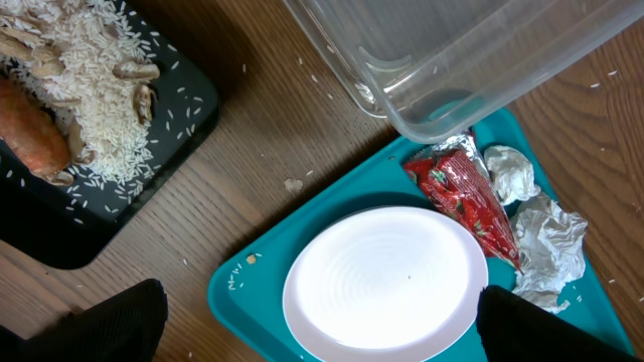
How far must you still advance to be level with the white plate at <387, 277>? Report lengths in m.
Answer:
0.16 meters
How far left/right must the TCP travel to sit in line with the teal tray at <376, 185>? Report lengths in m.
Answer:
0.05 meters to the right
What about the red wrapper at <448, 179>, within 0.3 meters of the jaw tips?
Answer:
yes
Figure out the distance from the fingertips to the black tray at <63, 242>. Report lengths in m.
Answer:
0.26 meters
left or right for the white plate
Answer:
right
Give the along-axis distance from the fingertip plane to the teal tray at <376, 185>. Report lengths in m.
Answer:
0.17 meters
